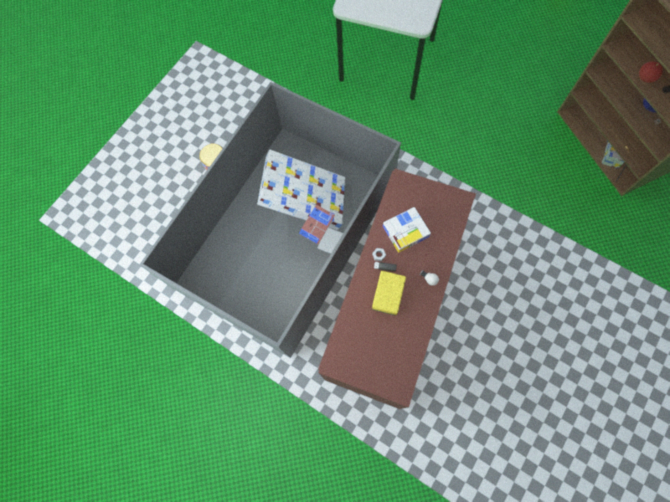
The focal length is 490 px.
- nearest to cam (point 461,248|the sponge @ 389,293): the sponge @ 389,293
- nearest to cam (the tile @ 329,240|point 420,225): point 420,225
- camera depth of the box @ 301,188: 136 cm
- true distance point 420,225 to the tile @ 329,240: 35 cm
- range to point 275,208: 132 cm
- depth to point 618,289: 135 cm
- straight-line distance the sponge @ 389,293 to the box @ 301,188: 43 cm
